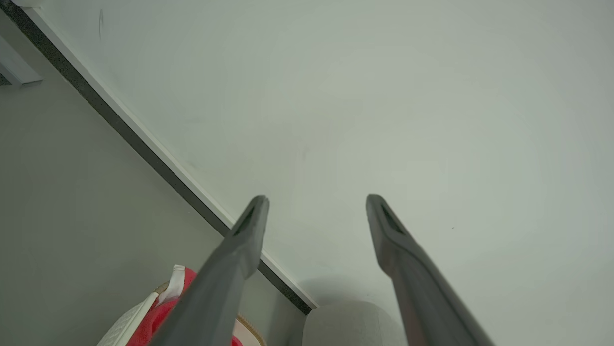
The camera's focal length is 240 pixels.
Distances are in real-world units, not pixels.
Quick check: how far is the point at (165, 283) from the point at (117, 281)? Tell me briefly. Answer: Around 159 millimetres, point to point.
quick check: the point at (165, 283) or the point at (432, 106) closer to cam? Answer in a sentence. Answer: The closer one is the point at (165, 283).
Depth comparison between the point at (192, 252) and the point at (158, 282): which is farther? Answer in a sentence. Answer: The point at (192, 252) is further away.
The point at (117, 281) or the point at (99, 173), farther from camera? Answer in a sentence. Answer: I think the point at (99, 173).
